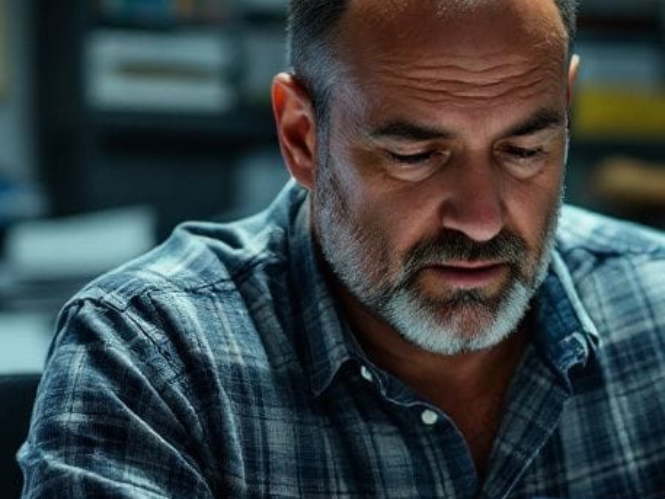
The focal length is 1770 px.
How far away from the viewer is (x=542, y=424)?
52.8 inches

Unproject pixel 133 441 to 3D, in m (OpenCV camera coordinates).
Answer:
(-0.13, 0.12, 1.15)

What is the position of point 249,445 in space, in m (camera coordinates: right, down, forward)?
(-0.06, 0.14, 1.27)

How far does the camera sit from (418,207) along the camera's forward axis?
50.3 inches

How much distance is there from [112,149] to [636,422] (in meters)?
2.08

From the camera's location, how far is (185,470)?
1169 millimetres

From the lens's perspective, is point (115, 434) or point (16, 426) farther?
point (16, 426)

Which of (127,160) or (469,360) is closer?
(469,360)

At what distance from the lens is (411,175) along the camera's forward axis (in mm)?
1281

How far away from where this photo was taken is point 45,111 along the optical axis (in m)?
3.50

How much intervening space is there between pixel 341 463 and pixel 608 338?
0.85 ft

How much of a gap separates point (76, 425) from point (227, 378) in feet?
0.53

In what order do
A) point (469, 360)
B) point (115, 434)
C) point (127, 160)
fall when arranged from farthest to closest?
point (127, 160) > point (469, 360) > point (115, 434)

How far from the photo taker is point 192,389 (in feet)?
4.12

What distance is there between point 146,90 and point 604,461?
6.63 ft

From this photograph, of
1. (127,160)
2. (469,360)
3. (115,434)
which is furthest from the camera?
(127,160)

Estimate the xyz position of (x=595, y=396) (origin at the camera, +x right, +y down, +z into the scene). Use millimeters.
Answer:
(208, 116, 1388)

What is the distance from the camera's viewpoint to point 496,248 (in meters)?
1.27

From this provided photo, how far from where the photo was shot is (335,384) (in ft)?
4.32

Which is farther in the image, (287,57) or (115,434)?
(287,57)

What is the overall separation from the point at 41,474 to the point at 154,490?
7cm

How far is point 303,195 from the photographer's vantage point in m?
1.49

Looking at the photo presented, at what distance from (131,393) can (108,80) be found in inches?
82.8
